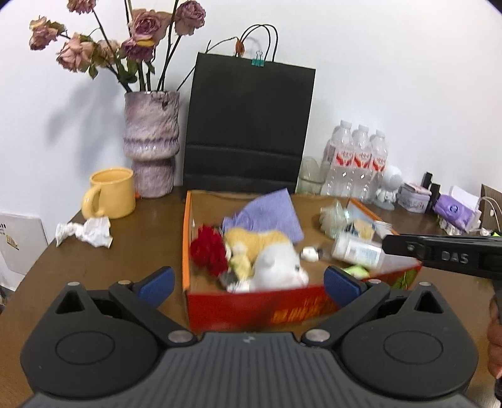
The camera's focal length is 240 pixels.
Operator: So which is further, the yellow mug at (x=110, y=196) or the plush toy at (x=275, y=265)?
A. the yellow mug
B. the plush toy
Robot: A. the yellow mug
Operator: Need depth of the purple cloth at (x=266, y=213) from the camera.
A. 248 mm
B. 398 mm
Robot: B. 398 mm
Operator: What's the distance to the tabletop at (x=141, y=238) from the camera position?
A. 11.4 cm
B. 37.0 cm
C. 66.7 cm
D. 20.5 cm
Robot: B. 37.0 cm
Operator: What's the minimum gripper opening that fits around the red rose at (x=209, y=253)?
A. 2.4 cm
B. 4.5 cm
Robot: B. 4.5 cm
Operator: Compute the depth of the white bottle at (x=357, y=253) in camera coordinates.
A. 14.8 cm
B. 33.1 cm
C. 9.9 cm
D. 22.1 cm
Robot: B. 33.1 cm
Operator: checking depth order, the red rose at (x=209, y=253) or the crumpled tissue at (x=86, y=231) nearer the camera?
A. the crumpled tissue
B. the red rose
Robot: B. the red rose
